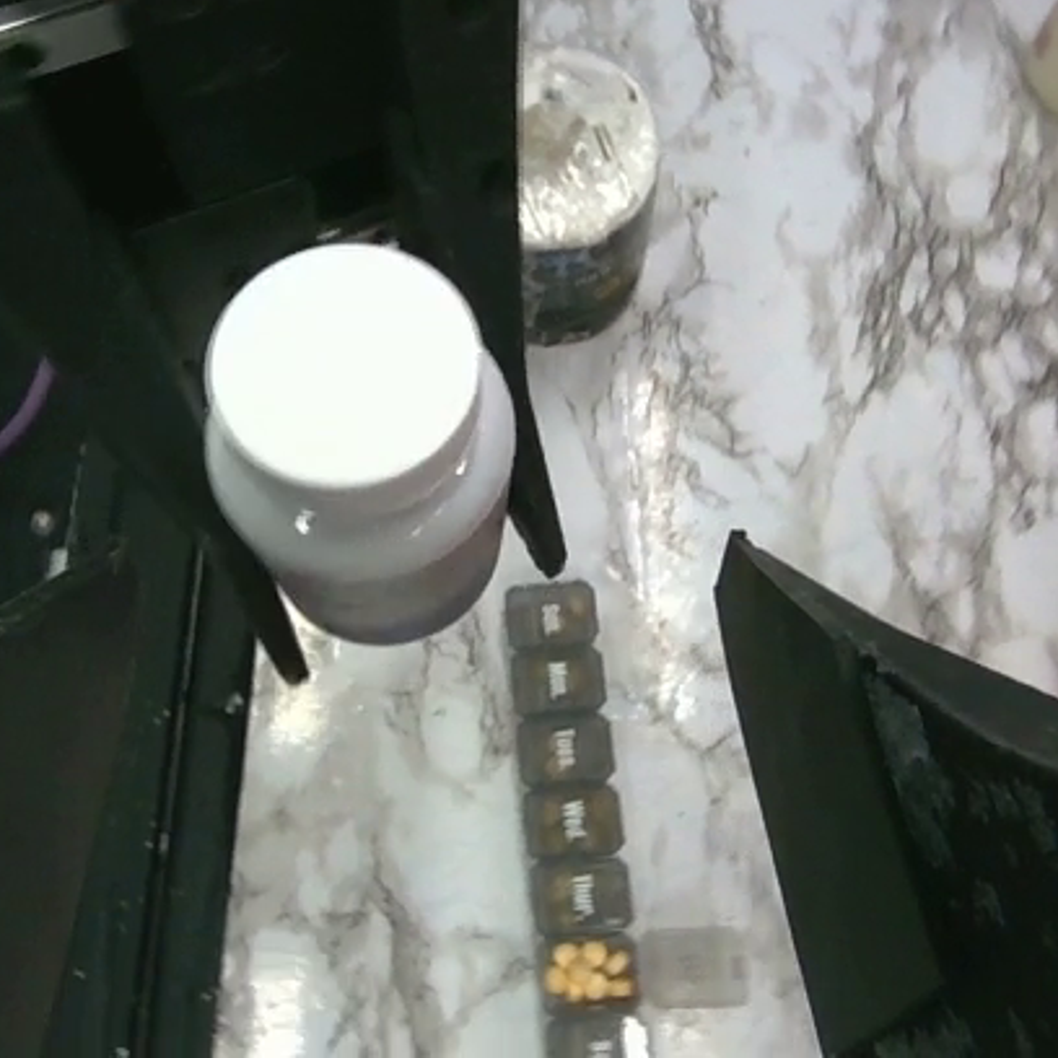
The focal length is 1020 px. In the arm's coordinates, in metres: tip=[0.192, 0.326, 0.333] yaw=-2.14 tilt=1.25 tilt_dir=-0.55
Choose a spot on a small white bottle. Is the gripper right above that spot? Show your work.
Small white bottle: pixel (361, 411)
Spot straight below the gripper: (435, 598)
Offset right in the image ≈ -0.007 m
Offset up in the image ≈ 0.019 m
Image right, in the arm's axes = (cos(yaw), sin(yaw)) = (cos(-2.14), sin(-2.14)) = (-0.539, -0.842)
Image up, in the arm's axes = (-sin(yaw), cos(yaw)) = (0.842, -0.539)
Move = offset right × image right + offset up × image up = -0.007 × (-0.539, -0.842) + 0.019 × (0.842, -0.539) = (0.020, -0.004) m
Goal = tip + move = (0.192, 0.326) + (0.020, -0.004) = (0.212, 0.322) m
Distance to move = √(0.020² + (-0.004)²) = 0.02040 m
Lined up (within 0.02 m)? 0.02040 ≥ 0.02, so no
